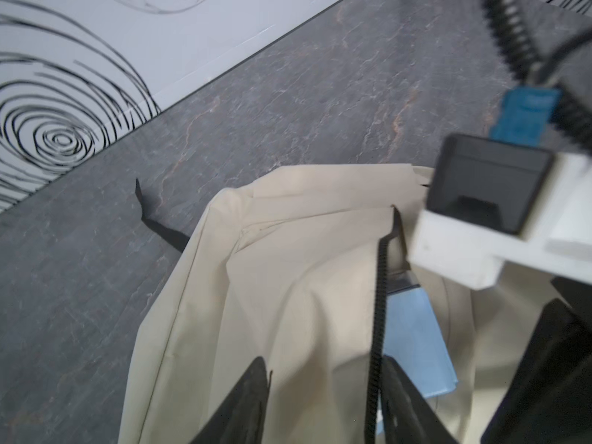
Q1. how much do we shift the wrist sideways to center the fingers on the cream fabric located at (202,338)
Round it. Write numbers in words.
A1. left by ten centimetres

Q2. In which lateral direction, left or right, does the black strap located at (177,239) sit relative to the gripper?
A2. left

